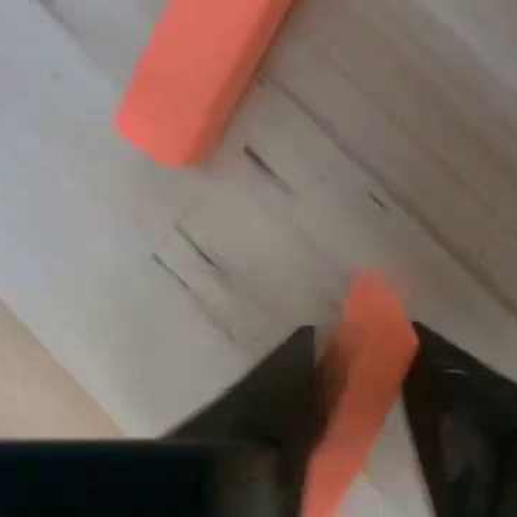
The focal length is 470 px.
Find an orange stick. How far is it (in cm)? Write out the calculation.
Position in the image: (211, 36)
Opposite edges: (151, 42), (243, 90)
Apparent size = √((243 − 151)² + (90 − 42)²) = 104 px
True size ≈ 2.0 cm
Distance = focal length × true size / apparent size = 470 × 2.0 / 104 = 9.0 cm
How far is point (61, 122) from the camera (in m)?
0.106
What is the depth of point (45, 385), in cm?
11.5
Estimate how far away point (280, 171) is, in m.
0.096
